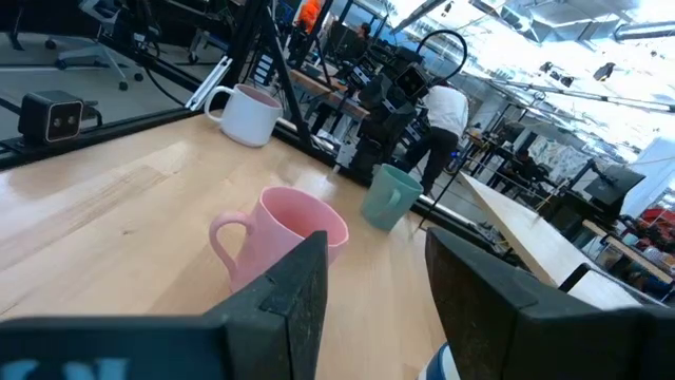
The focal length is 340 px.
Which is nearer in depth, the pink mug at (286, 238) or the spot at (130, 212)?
pink mug at (286, 238)

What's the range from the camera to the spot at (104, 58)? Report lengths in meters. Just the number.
2.509

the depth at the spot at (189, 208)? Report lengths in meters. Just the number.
0.395

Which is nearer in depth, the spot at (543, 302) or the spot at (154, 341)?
spot at (154, 341)

